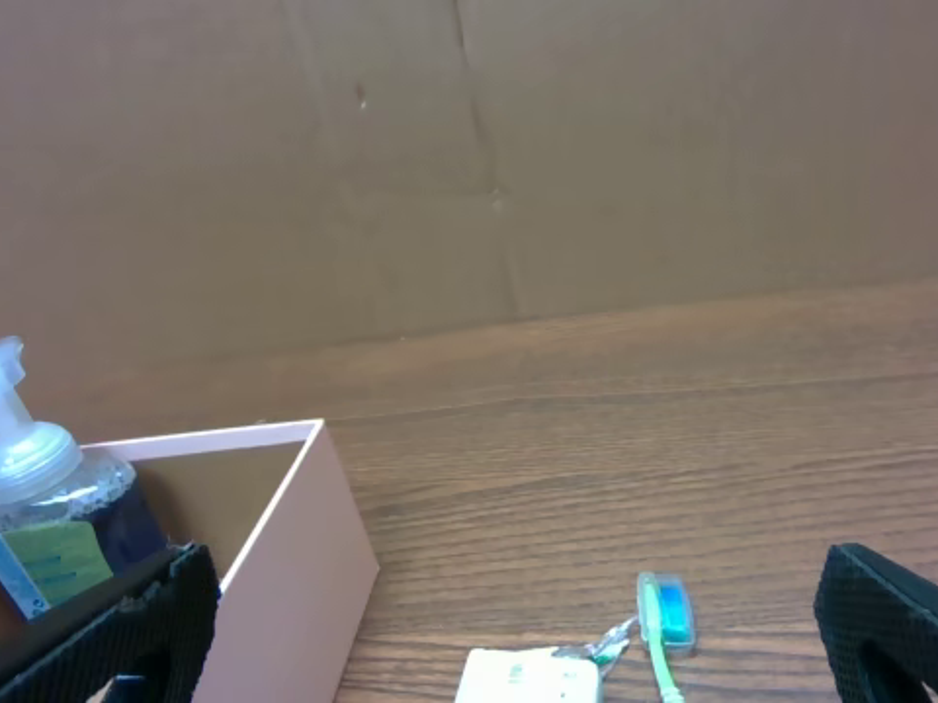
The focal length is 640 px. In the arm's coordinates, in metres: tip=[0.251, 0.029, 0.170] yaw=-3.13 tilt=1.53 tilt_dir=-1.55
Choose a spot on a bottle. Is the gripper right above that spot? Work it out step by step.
Bottle: pixel (59, 526)
Going straight down, the gripper lands: below the image
Gap right in the image: about -0.233 m
Gap up in the image: about 0.157 m
Image right, in the arm's axes = (cos(yaw), sin(yaw)) = (cos(-3.13), sin(-3.13)) = (-1.000, -0.012)
Image up, in the arm's axes = (-sin(yaw), cos(yaw)) = (0.012, -1.000)
Move = gap right * image right + gap up * image up = -0.233 * (-1.000, -0.012) + 0.157 * (0.012, -1.000) = (0.235, -0.154) m
New position = tip + move = (0.251, 0.029) + (0.235, -0.154) = (0.486, -0.125) m
Length of the move = sqrt(0.235^2 + (-0.154)^2) = 0.281 m
Lined up (within 0.02 m)? 0.281 >= 0.02, so no
